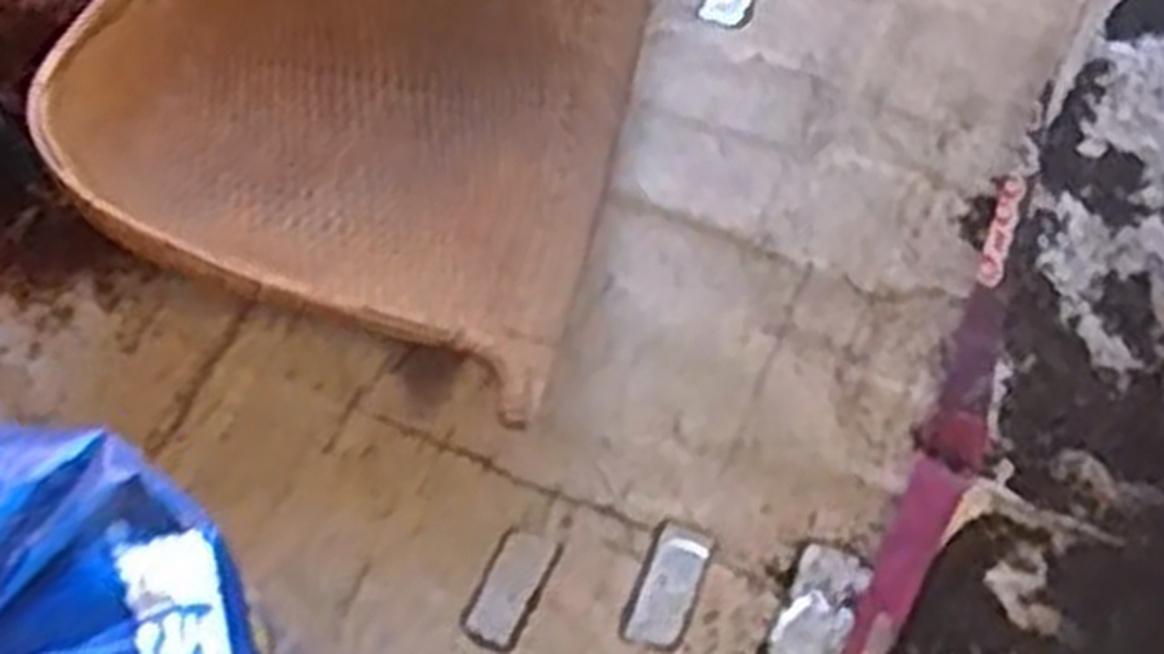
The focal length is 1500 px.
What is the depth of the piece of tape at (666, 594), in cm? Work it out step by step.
Opposite edges: (688, 528), (646, 646)
True size ~ 11.4 cm
Apparent size = sqrt((688 - 646)**2 + (646 - 528)**2) = 125 px
Depth = focal length * true size / apparent size = 1500 * 11.4 / 125 = 136.8 cm
